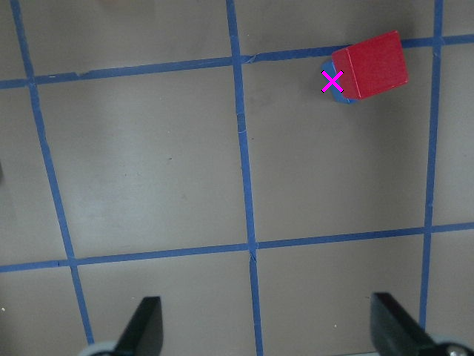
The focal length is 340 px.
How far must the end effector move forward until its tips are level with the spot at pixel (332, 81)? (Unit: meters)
roughly 0.247 m
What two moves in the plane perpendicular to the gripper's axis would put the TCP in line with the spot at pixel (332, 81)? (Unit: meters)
0.093 m right, then 0.141 m up
